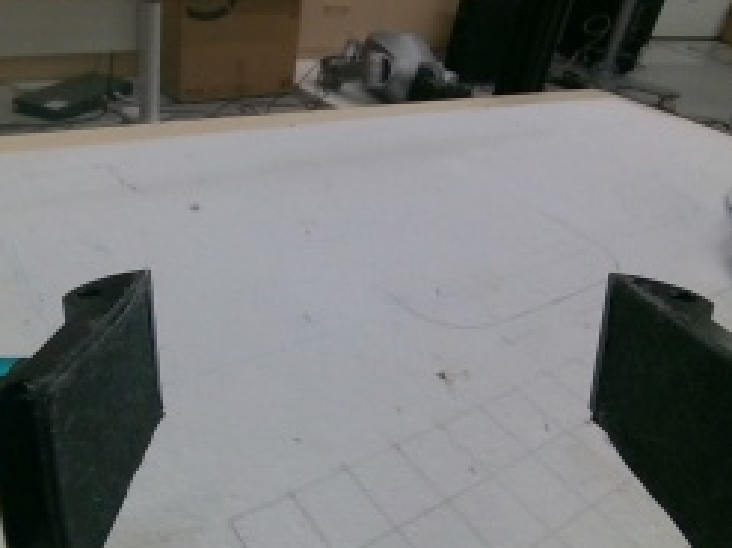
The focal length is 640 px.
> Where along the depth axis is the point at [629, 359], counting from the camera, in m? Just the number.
0.10
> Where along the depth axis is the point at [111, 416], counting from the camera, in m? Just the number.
0.08
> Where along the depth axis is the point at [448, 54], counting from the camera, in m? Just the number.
2.93
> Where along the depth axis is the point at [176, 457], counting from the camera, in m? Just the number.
0.18
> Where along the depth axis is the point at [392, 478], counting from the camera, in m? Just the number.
0.19
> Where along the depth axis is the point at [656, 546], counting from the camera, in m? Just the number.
0.19
